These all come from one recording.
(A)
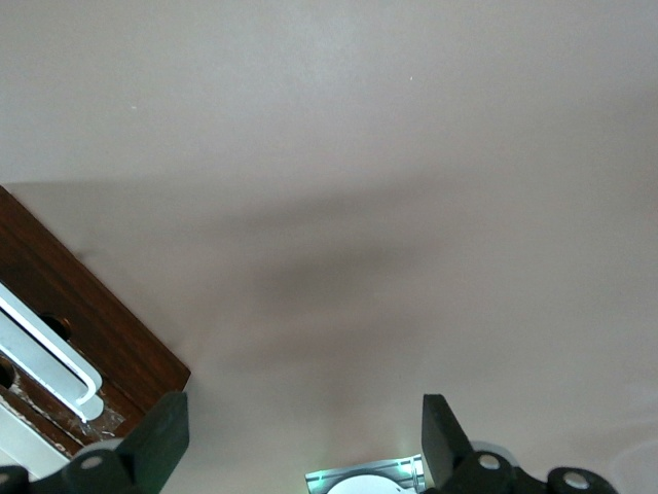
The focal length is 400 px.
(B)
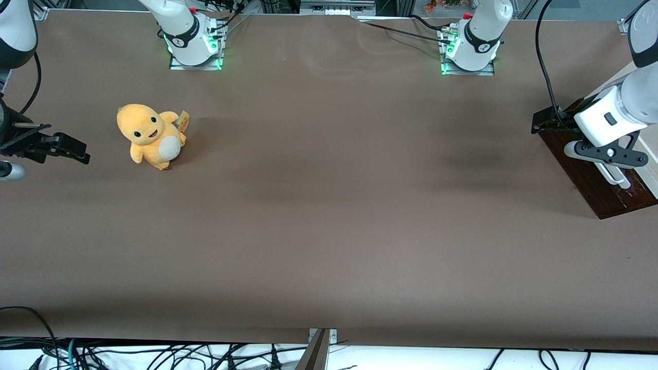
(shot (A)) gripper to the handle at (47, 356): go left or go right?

left

